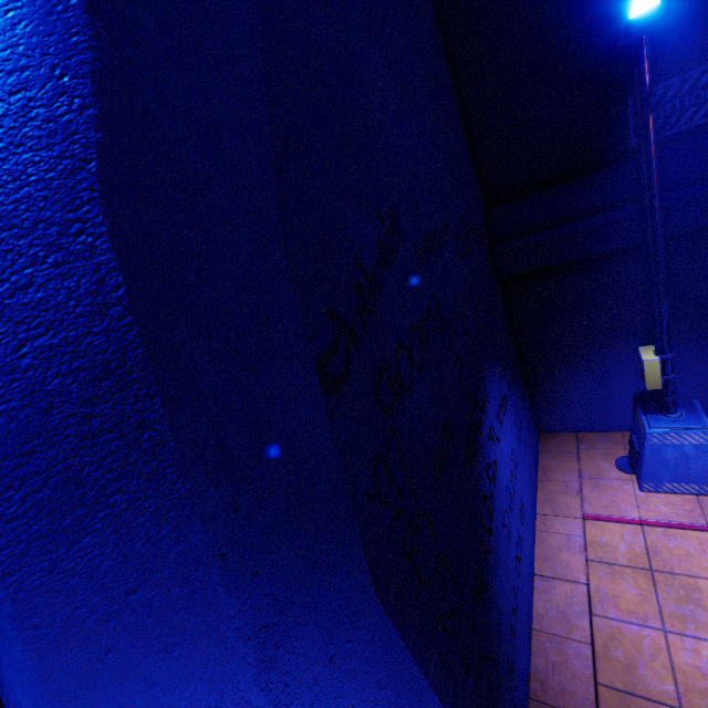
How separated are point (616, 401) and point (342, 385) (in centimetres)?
638

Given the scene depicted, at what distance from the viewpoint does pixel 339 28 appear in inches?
96.0

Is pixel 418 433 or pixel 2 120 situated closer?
pixel 2 120

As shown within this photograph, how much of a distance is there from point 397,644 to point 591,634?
14.4 ft

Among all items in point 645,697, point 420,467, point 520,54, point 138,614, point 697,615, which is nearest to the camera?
point 138,614

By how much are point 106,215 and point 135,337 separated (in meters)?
0.27

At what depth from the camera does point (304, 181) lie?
1873mm

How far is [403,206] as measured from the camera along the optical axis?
294cm

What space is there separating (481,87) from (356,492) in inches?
234

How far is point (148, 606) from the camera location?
32.5 inches

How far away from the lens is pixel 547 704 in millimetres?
3838

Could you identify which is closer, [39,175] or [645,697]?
[39,175]

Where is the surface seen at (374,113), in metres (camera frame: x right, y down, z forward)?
(0.16, -1.85, 2.72)

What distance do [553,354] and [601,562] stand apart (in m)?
3.18

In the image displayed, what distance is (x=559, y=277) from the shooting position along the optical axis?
559cm

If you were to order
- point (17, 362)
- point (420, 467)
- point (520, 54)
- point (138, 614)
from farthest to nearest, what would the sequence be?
point (520, 54)
point (420, 467)
point (138, 614)
point (17, 362)

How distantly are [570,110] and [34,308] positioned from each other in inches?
252

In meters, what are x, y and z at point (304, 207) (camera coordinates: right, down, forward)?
(-0.26, -0.76, 1.84)

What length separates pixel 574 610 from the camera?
445cm

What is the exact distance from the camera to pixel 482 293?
4.83 meters

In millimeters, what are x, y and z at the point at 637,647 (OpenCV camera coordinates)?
(3156, 3267, 3938)

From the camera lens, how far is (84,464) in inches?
30.7

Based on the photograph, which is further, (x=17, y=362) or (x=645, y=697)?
(x=645, y=697)
